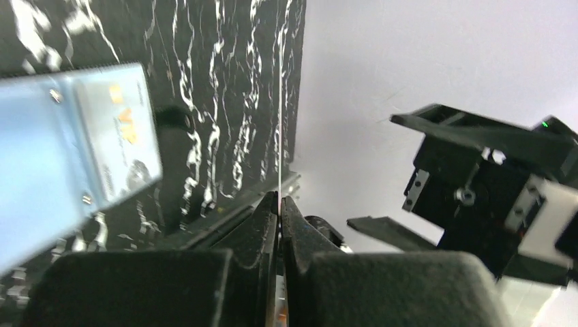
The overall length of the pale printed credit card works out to 3.7 in.
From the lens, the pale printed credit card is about 8.2 in away.
